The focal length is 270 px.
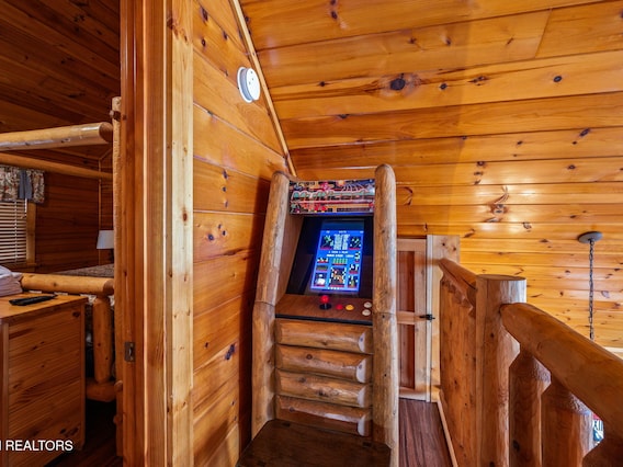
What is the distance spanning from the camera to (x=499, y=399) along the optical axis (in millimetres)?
930

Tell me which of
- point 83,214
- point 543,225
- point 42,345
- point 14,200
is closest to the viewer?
point 42,345

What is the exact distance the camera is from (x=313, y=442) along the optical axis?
39.6 inches

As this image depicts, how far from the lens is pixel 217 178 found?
112 centimetres

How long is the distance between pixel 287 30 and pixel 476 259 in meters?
2.25

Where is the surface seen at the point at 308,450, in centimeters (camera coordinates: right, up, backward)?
(-1, -77, -97)

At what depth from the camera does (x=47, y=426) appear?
5.02 ft

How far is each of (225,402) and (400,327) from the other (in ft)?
5.10

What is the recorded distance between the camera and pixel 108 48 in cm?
281

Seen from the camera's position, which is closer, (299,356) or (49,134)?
(299,356)

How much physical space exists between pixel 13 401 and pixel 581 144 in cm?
324

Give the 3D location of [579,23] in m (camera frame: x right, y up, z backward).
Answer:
(1.16, 0.91, -1.12)

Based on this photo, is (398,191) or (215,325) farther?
(398,191)

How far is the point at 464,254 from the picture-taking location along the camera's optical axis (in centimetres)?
237

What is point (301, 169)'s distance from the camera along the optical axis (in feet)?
6.67

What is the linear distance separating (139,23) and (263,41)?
686 mm

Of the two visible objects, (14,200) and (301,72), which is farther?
(14,200)

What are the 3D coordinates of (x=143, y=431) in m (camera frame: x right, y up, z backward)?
(-0.53, -0.63, -0.90)

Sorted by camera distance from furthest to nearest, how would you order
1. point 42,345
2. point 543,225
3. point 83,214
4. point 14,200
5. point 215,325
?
point 83,214
point 14,200
point 543,225
point 42,345
point 215,325

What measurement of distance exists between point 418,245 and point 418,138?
0.92 meters

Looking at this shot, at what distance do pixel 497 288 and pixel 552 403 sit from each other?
0.39 metres

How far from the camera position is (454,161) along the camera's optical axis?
1.72 metres

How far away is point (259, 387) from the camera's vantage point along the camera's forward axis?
4.03 feet
